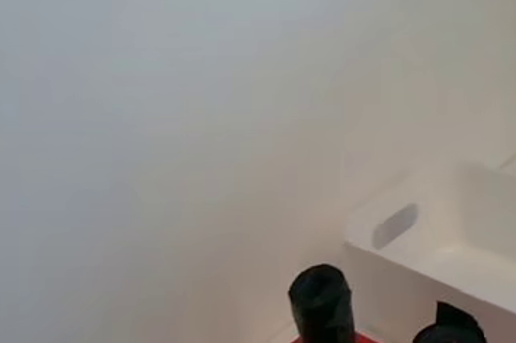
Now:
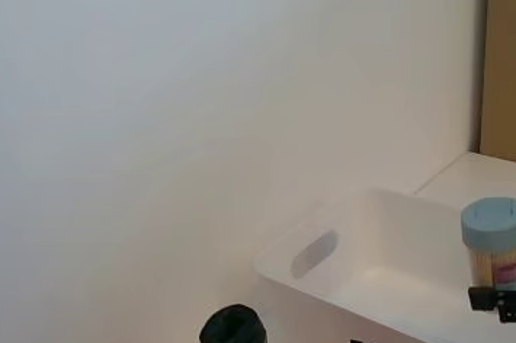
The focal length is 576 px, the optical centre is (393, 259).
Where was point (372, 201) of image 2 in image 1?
[455, 174]
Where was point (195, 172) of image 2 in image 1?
[285, 138]
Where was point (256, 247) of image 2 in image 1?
[339, 217]
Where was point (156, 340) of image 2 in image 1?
[242, 302]
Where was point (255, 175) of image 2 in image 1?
[341, 144]
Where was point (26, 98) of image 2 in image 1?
[135, 58]
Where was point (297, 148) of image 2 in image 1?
[382, 120]
